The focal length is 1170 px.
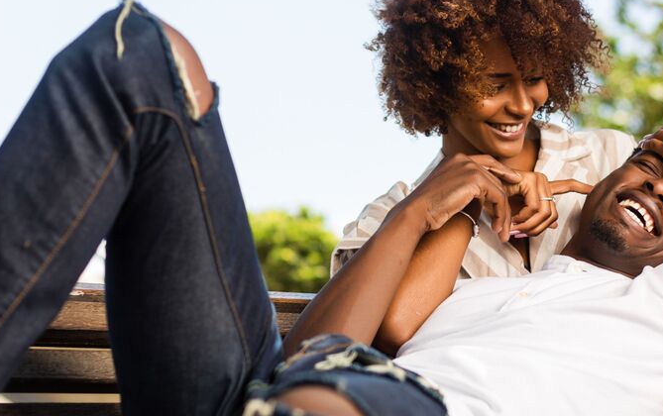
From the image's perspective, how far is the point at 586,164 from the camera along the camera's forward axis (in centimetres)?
337

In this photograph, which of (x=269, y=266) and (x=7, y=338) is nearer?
(x=7, y=338)

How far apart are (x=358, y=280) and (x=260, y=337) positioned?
52cm

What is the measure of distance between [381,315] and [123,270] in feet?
2.40

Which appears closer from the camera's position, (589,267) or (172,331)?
(172,331)

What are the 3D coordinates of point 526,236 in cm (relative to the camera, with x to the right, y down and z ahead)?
(52, 8, 309)

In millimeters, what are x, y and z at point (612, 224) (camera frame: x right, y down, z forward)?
(703, 41, 2887)

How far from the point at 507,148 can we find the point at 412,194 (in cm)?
64

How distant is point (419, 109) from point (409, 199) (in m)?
0.87

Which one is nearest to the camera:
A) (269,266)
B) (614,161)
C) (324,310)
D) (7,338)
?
(7,338)

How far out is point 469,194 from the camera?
9.05ft

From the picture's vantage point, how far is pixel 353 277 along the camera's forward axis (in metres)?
2.55

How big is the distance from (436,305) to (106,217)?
3.52 feet

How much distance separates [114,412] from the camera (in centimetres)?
264

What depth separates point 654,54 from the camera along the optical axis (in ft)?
58.5

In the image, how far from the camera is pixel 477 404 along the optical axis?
6.94 ft

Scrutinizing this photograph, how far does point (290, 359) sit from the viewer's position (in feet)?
6.63

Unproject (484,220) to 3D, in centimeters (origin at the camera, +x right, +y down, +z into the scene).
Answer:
(42, 3, 318)

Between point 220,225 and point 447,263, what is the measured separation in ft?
2.93

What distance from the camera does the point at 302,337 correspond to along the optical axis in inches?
98.5

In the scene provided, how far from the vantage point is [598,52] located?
147 inches

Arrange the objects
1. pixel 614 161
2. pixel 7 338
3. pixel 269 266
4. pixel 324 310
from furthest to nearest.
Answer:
1. pixel 269 266
2. pixel 614 161
3. pixel 324 310
4. pixel 7 338
